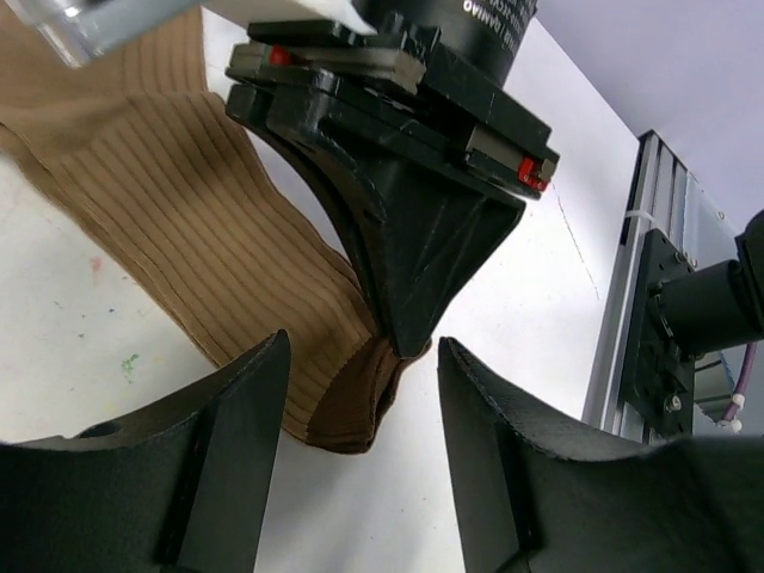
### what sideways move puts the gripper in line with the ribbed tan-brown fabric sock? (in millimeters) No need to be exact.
100 mm to the left

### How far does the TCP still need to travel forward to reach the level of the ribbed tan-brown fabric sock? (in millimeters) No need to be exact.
86 mm

